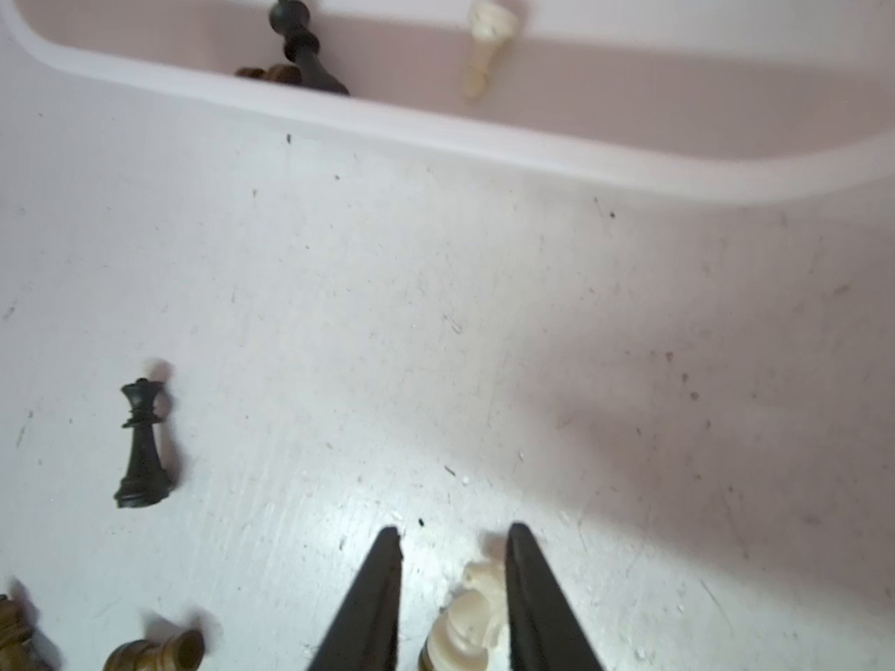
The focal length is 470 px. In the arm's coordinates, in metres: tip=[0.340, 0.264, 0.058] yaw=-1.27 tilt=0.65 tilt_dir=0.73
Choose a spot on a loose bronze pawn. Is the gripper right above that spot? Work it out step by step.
Loose bronze pawn: at (150, 658)
Going straight down, the gripper lands at: (508, 482)
Offset right in the image ≈ -0.122 m
Offset up in the image ≈ -0.062 m
Image right, in the arm's axes = (cos(yaw), sin(yaw)) = (cos(-1.27), sin(-1.27)) = (0.296, -0.955)
Image up, in the arm's axes = (-sin(yaw), cos(yaw)) = (0.955, 0.296)
Move = offset right × image right + offset up × image up = -0.122 × (0.296, -0.955) + (-0.062) × (0.955, 0.296) = (-0.095, 0.098) m
Goal = tip + move = (0.340, 0.264) + (-0.095, 0.098) = (0.245, 0.362) m
Length of the move = √((-0.095)² + 0.098²) = 0.136 m
Lined up (within 0.02 m)? 0.136 ≥ 0.02, so no
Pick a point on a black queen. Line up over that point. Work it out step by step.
Black queen: at (142, 444)
Going straight down, the gripper lands at: (508, 482)
Offset right in the image ≈ -0.138 m
Offset up in the image ≈ 0.003 m
Image right, in the arm's axes = (cos(yaw), sin(yaw)) = (cos(-1.27), sin(-1.27)) = (0.296, -0.955)
Image up, in the arm's axes = (-sin(yaw), cos(yaw)) = (0.955, 0.296)
Move = offset right × image right + offset up × image up = -0.138 × (0.296, -0.955) + 0.003 × (0.955, 0.296) = (-0.038, 0.133) m
Goal = tip + move = (0.340, 0.264) + (-0.038, 0.133) = (0.302, 0.397) m
Length of the move = √((-0.038)² + 0.133²) = 0.138 m
Lined up already (within 0.02 m)? 0.138 ≥ 0.02, so no
